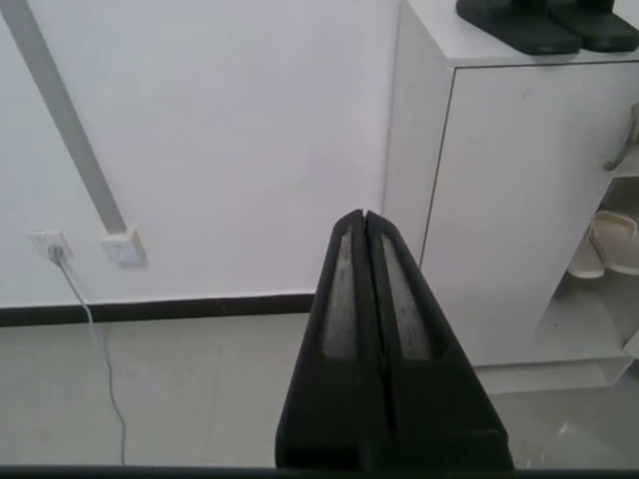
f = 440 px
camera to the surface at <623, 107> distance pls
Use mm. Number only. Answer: 533
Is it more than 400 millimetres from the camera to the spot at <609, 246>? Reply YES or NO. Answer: YES
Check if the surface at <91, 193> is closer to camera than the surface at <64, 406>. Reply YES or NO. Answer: YES
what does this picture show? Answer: a black gripper in front of a white wall with power outlets, next to a white cabinet with pale footwear on its open shelves.
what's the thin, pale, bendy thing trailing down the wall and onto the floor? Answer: a power cord
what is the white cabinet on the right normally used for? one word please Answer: storage
